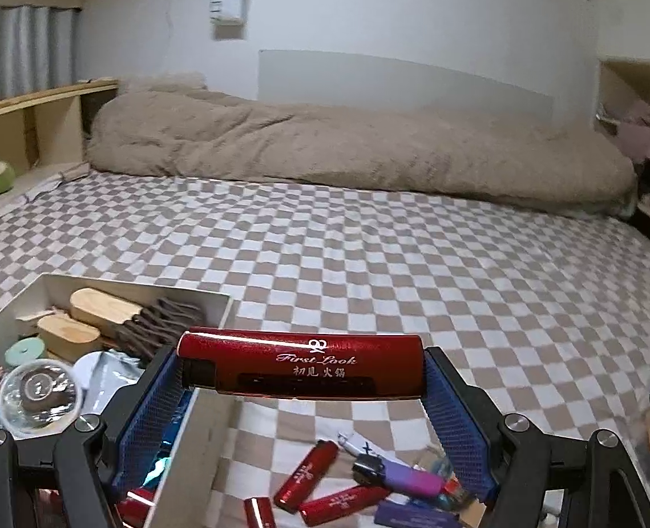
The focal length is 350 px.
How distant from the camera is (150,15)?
102.1 centimetres

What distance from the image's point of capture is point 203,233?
689mm

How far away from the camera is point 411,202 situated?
0.923 m

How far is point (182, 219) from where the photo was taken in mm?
747

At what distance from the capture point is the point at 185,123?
982mm

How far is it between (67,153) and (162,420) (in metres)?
1.315

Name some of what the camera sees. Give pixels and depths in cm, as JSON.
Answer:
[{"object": "purple lighter", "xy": [408, 480], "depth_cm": 26.1}, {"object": "red lighter", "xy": [302, 362], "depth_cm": 10.2}]

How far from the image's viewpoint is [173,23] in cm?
104.6

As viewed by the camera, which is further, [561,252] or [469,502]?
[561,252]

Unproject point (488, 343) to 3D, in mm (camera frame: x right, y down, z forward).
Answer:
(234, 113, 455)

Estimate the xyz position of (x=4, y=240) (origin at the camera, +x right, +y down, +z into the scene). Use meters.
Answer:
(-0.729, -0.050, 0.555)

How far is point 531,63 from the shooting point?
1030mm

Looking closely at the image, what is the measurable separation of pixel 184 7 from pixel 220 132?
615 mm

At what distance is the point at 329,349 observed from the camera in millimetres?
103

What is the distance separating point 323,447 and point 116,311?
251 millimetres

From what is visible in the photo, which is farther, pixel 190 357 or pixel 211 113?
pixel 211 113

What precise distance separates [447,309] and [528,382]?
18.0 cm

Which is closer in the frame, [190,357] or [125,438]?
[125,438]
